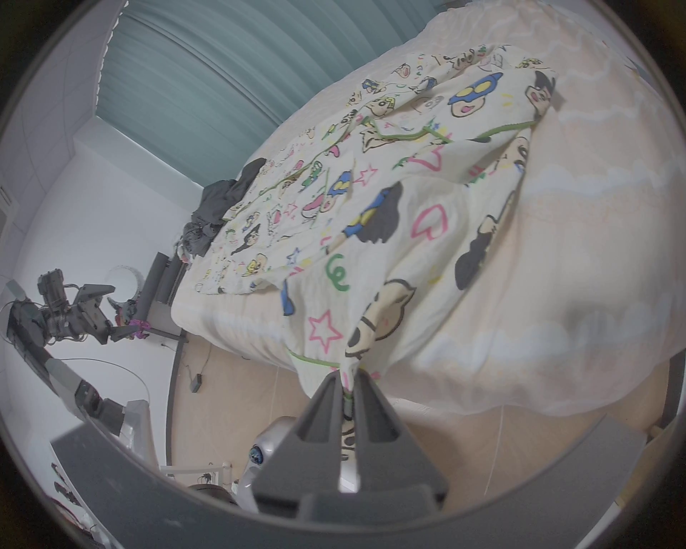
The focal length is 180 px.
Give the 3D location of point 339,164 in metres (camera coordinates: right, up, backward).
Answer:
(-0.003, 0.117, -0.178)

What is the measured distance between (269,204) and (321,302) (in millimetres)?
255

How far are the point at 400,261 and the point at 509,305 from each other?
2.17 inches

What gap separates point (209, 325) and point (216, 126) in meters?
2.15

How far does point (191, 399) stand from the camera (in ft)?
4.07

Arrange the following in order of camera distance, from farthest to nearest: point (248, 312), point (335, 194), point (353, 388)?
point (248, 312), point (335, 194), point (353, 388)

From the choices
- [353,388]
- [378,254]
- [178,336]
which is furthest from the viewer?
[178,336]

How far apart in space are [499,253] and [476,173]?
1.92 inches

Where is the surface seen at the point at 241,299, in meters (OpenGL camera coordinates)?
(-0.131, -0.032, -0.220)

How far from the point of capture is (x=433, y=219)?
0.262 ft

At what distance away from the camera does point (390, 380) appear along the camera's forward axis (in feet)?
0.32

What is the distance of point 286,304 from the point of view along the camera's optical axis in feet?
0.36

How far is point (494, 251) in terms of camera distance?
73 millimetres

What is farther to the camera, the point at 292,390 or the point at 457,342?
the point at 292,390

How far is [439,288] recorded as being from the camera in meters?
0.08

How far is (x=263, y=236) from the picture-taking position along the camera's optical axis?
0.24 meters

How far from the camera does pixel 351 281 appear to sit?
102 millimetres

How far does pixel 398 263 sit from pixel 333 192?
0.12 meters

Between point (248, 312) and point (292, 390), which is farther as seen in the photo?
point (292, 390)

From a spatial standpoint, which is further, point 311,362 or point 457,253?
point 311,362

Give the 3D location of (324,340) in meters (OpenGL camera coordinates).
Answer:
(-0.011, -0.039, -0.107)

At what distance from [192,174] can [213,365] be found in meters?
2.37

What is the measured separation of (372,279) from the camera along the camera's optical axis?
0.09 metres
